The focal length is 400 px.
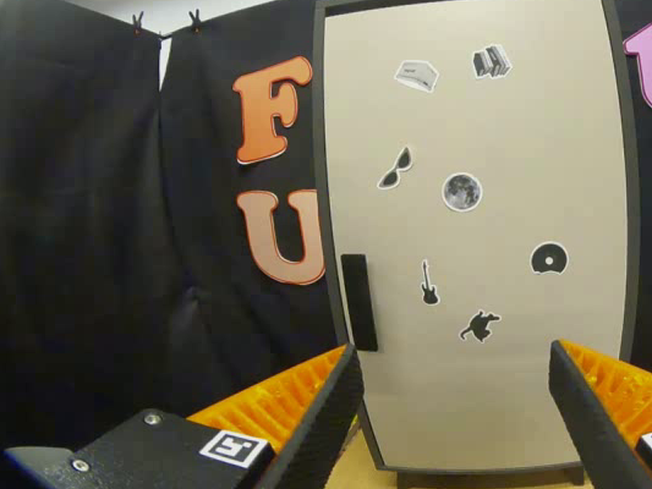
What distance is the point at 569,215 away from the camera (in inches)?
14.57

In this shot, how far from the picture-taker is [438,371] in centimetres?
47.0

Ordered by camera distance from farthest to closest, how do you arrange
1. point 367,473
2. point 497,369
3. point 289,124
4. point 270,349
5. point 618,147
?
point 270,349 → point 289,124 → point 367,473 → point 497,369 → point 618,147

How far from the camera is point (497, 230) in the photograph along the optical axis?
0.405 m

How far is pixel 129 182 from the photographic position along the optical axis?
1.117 metres

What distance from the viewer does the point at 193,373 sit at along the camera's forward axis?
1.161 m

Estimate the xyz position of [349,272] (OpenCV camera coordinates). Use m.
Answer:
(0.026, 0.037, 0.472)

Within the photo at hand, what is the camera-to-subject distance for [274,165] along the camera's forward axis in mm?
1097

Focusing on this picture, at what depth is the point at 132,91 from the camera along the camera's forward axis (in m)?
1.128

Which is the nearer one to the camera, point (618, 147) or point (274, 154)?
point (618, 147)

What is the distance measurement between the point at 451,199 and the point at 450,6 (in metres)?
0.266

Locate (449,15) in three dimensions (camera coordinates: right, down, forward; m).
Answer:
(0.126, -0.304, 0.376)

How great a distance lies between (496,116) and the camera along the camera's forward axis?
0.380 meters

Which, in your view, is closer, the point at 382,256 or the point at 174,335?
the point at 382,256

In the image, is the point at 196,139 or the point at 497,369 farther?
the point at 196,139

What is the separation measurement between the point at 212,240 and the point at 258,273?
7.49 inches

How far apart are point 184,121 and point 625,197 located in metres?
1.242

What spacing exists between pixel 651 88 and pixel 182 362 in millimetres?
1625

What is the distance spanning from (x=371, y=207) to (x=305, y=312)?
745 mm

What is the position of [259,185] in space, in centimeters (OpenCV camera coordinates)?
(-19.3, -18.4, 112.6)

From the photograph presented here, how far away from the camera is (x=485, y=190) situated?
1.317 feet

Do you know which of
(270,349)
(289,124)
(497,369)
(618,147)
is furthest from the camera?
(270,349)

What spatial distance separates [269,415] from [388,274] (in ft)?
1.183
